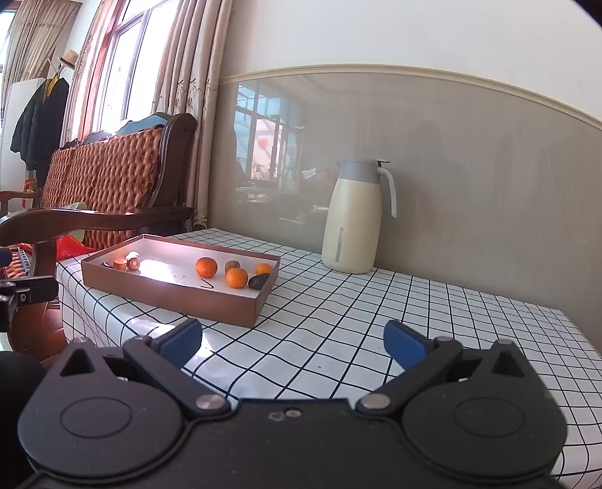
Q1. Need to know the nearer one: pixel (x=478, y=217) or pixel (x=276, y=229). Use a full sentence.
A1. Out of pixel (x=478, y=217) and pixel (x=276, y=229), closest to the camera is pixel (x=478, y=217).

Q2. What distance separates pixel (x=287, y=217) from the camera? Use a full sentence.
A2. The camera's distance to pixel (x=287, y=217) comes out to 86.4 cm.

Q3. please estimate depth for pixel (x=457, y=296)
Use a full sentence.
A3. Relative to the camera, pixel (x=457, y=296) sits at a depth of 57.6 cm.

